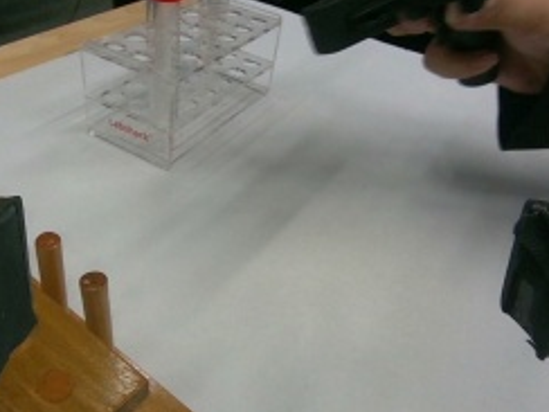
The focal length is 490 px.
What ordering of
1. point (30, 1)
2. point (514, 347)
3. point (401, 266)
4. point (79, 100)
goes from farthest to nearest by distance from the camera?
1. point (30, 1)
2. point (79, 100)
3. point (401, 266)
4. point (514, 347)

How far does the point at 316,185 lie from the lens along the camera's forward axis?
36.2 cm

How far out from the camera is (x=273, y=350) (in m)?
0.25

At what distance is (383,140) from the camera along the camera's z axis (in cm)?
42.5

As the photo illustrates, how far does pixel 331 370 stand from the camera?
248mm

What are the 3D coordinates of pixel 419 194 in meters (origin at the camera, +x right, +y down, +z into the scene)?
(0.105, -0.008, 0.372)

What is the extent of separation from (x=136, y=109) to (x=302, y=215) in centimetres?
14.0

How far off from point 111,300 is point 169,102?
0.441ft

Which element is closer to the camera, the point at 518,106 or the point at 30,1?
the point at 518,106

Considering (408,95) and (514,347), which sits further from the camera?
(408,95)

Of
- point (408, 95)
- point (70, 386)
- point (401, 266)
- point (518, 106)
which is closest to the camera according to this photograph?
point (70, 386)

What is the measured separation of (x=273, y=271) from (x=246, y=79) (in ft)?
0.65

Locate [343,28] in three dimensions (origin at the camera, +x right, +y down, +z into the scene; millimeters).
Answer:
(30, -80, 224)

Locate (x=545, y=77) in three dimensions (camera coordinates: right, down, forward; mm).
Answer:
(169, -81, 325)

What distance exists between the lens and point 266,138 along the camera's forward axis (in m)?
0.40

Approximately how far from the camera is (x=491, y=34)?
308 millimetres

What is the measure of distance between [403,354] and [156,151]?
20.8 cm

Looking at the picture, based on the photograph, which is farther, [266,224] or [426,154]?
[426,154]

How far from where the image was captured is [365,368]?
25.2 centimetres

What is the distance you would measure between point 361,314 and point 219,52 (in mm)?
205

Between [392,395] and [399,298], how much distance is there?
2.47 inches

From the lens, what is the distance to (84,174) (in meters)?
0.33

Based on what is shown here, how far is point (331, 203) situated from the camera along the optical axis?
13.75 inches
